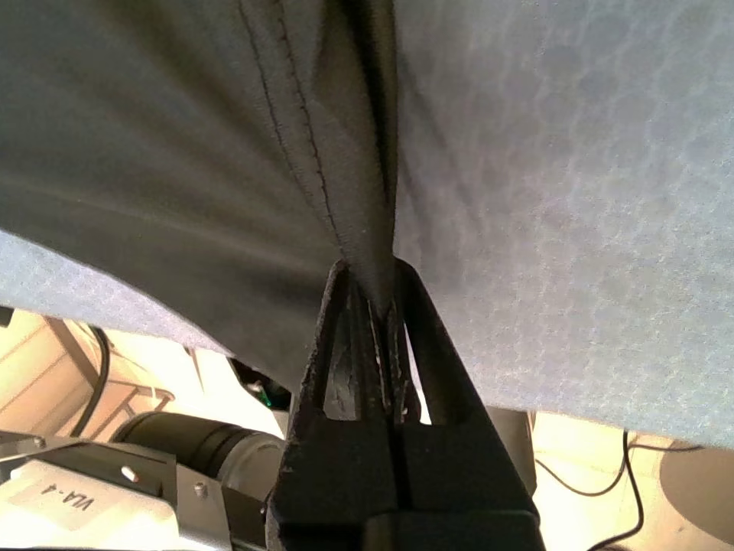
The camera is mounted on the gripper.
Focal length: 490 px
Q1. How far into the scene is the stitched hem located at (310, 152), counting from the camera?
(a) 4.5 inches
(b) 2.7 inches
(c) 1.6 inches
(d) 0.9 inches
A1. (a) 4.5 inches

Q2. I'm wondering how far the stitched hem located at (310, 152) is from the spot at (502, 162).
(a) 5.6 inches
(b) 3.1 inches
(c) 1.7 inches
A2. (c) 1.7 inches

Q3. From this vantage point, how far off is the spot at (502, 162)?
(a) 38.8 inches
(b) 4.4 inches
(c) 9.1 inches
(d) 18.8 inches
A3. (b) 4.4 inches

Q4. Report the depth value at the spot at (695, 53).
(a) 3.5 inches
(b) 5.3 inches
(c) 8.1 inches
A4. (a) 3.5 inches

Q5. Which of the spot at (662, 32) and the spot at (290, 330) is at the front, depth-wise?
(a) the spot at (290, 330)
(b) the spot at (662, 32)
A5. (b) the spot at (662, 32)

